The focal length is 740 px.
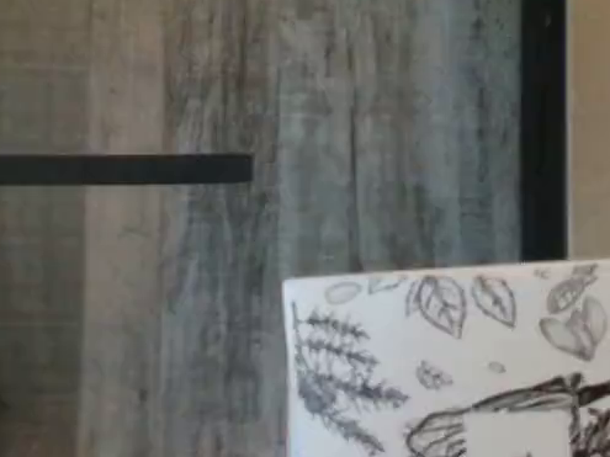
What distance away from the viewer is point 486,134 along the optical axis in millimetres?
474

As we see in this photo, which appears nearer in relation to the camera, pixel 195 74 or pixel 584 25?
pixel 584 25

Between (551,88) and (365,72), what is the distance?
0.366 feet

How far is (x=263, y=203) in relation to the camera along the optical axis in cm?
46.0

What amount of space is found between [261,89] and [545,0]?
178 mm

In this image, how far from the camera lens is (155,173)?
45.7cm

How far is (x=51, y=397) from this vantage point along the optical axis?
17.38 inches

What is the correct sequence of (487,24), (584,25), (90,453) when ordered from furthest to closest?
(487,24)
(90,453)
(584,25)

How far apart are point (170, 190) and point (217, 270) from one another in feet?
0.189

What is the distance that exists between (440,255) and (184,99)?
18.7 cm

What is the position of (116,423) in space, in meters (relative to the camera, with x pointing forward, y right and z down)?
(0.443, -0.113, 0.116)

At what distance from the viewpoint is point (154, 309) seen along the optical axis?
0.450 m

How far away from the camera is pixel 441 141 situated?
1.548 ft

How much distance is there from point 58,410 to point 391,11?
321mm

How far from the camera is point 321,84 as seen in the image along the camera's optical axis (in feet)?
1.540

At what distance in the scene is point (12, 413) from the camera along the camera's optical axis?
43.9 centimetres

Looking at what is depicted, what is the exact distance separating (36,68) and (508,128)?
0.297m

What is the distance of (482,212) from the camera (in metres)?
0.470

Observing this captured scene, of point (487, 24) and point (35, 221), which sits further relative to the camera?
point (487, 24)

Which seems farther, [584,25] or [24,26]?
[24,26]

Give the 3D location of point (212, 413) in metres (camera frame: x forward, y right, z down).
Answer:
(0.447, -0.056, 0.112)

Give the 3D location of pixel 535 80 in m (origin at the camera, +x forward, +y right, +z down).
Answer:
(0.470, 0.143, -0.092)

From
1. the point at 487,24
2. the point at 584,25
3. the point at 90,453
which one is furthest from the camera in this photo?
the point at 487,24
